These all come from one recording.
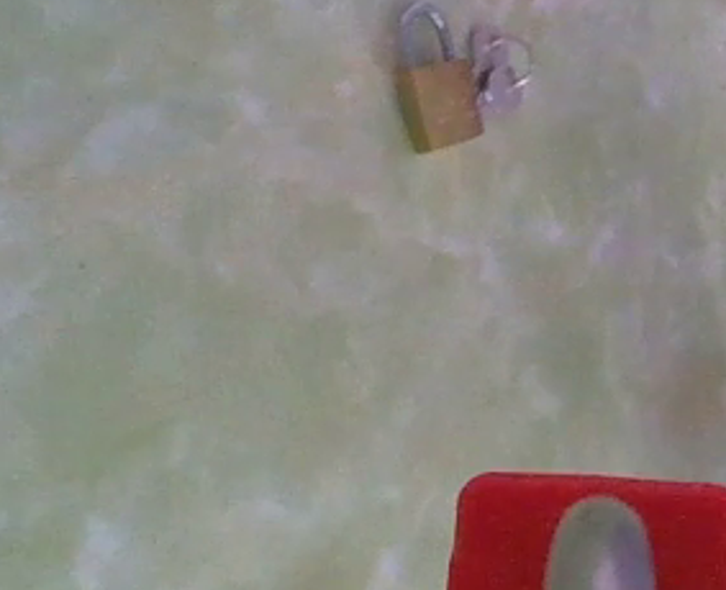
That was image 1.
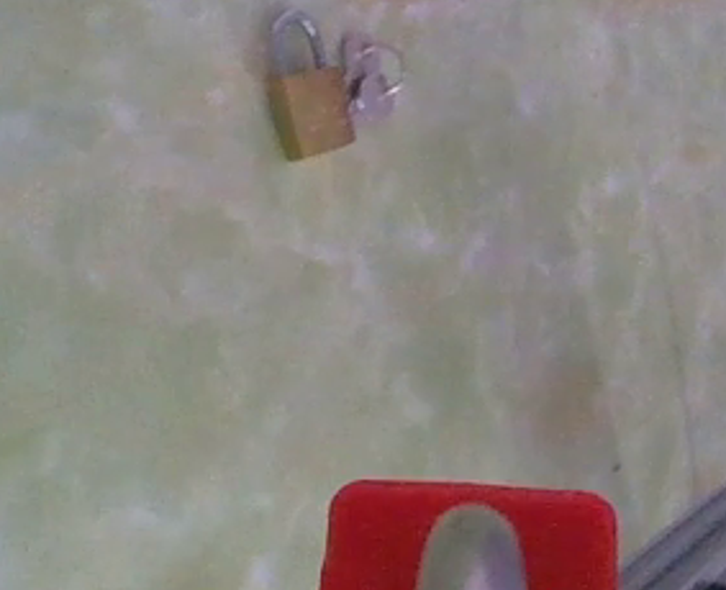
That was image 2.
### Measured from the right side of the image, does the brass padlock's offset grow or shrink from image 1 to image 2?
Grow.

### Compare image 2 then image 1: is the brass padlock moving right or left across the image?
Right.

